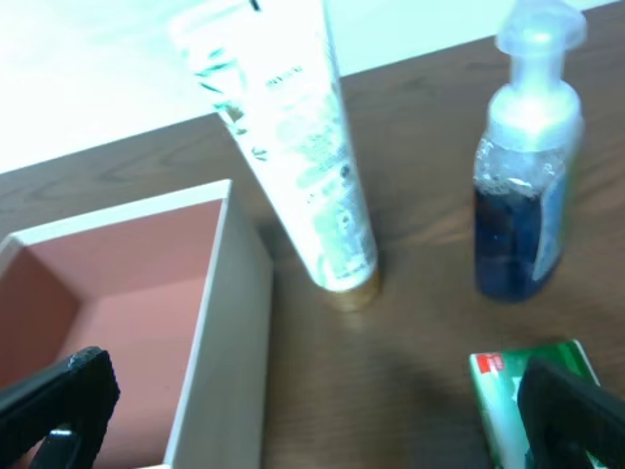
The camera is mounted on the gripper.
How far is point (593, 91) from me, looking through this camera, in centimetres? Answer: Roughly 41 centimetres
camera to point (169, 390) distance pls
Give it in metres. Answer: Roughly 0.30 metres
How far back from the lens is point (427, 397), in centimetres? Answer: Roughly 24 centimetres
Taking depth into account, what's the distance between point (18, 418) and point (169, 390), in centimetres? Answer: Roughly 25 centimetres
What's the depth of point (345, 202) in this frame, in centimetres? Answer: Roughly 24 centimetres
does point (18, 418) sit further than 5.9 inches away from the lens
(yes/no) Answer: No
